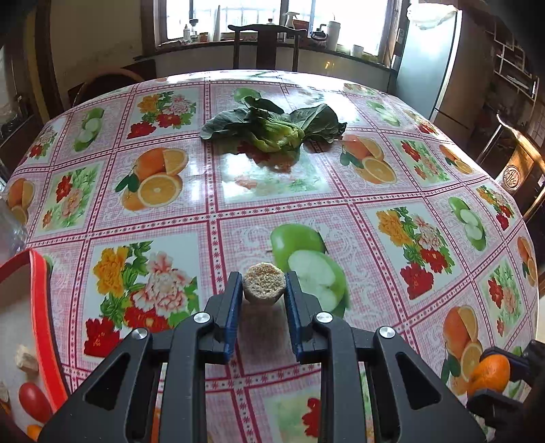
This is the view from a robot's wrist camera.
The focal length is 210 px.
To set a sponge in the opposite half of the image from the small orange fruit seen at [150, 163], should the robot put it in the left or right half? Right
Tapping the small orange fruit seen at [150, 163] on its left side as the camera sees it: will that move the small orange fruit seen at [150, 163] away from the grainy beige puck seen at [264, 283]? No
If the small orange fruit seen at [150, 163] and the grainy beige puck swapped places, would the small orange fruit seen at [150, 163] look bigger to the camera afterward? Yes
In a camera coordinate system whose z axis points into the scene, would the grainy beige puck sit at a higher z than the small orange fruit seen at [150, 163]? No
